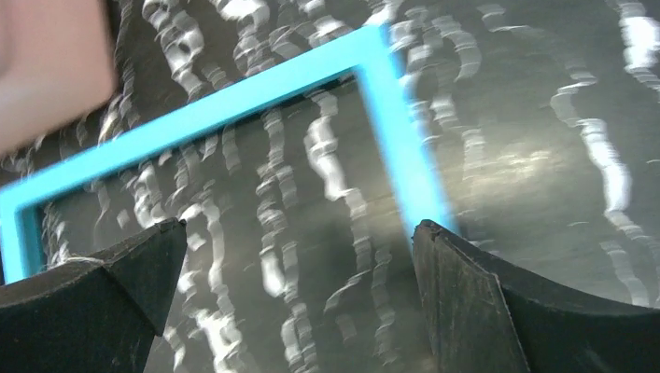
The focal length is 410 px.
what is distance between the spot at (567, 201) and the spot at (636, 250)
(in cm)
Just about 3.8 centimeters.

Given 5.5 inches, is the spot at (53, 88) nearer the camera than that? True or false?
false

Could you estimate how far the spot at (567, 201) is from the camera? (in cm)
About 21.4 centimeters from the camera.

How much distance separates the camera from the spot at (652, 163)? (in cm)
Close to 20.4 centimeters.

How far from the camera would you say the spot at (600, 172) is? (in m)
Close to 0.210 meters.

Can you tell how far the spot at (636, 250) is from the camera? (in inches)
Depth: 8.0 inches.

